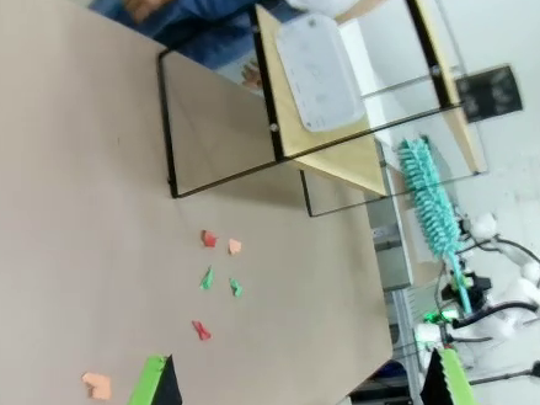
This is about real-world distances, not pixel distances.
1. How far is it from the spot at pixel (36, 68) over to the spot at pixel (199, 296)?
32.7 centimetres
2. How far is it from the spot at pixel (139, 281) over to the spot at pixel (47, 335)?
13.1 centimetres
3. How far is it from the spot at pixel (197, 152) over to the spot at pixel (6, 70)?
29.4 centimetres
4. What's the depth to the spot at pixel (6, 70)?
36.6 centimetres
